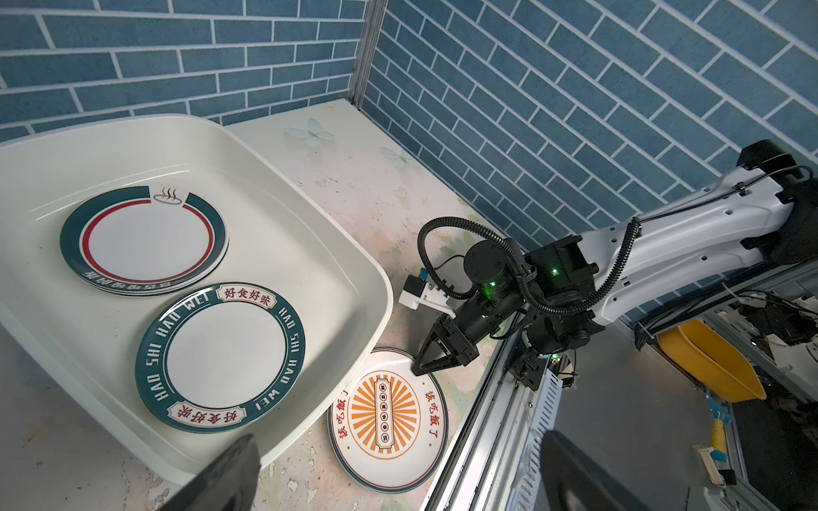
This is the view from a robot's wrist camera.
lateral correction for the lettered plate near (220, 355) - Left.
